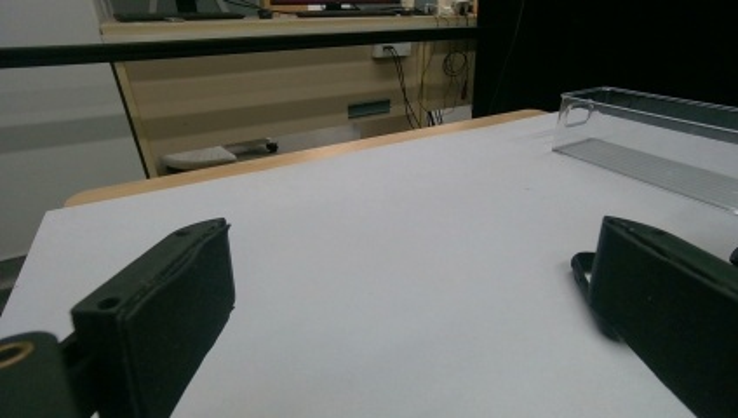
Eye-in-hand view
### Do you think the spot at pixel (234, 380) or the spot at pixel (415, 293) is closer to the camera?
the spot at pixel (234, 380)

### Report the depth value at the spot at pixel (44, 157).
116.8 cm

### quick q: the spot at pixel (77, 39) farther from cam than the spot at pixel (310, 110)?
no

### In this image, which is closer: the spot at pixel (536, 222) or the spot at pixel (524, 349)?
the spot at pixel (524, 349)

